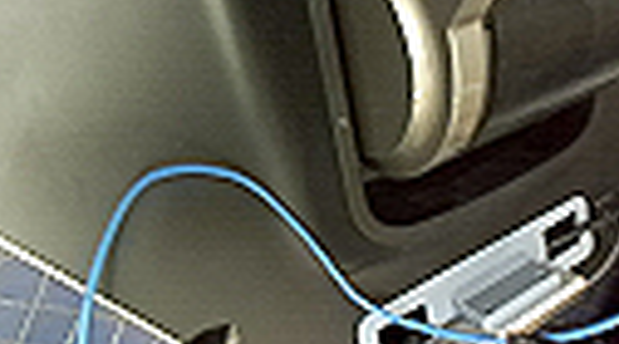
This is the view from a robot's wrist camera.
Depth of pixel x=267, y=140 from the viewer? [cm] 23.0 cm from the camera.
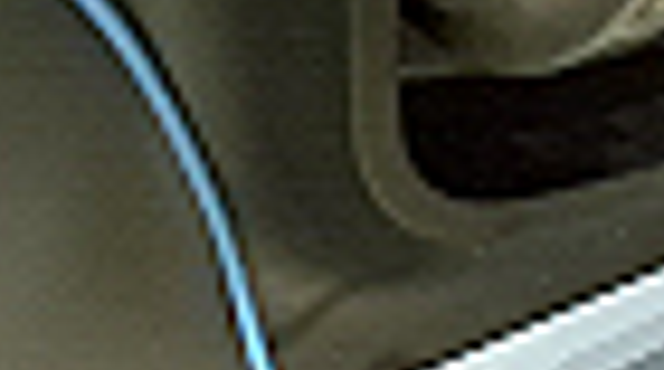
Depth of pixel x=630, y=251 from the viewer? [cm] 24.6 cm from the camera.
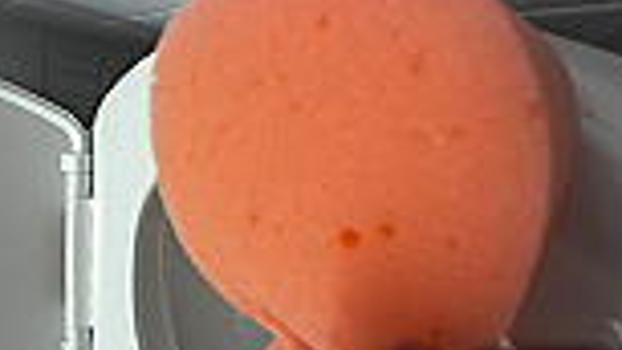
Depth of the lid hinge at x=75, y=254 from the viewer? [cm] 32.9 cm from the camera.
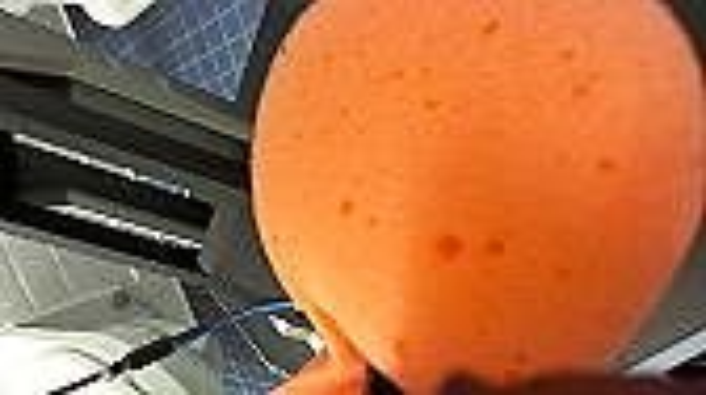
Depth of pixel x=128, y=342 from the viewer? [cm] 59.5 cm from the camera.
